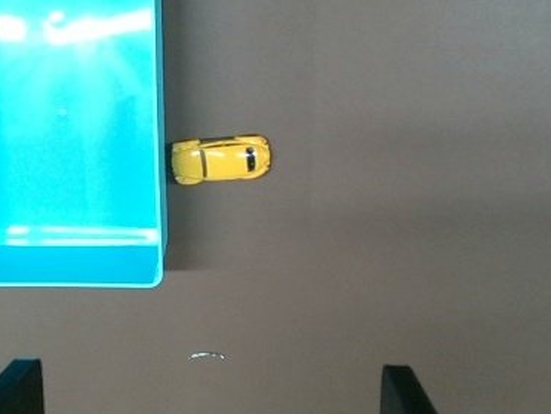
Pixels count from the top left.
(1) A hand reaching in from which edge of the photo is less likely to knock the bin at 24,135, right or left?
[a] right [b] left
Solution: a
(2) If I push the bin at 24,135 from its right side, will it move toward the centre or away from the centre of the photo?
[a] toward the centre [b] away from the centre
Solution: b
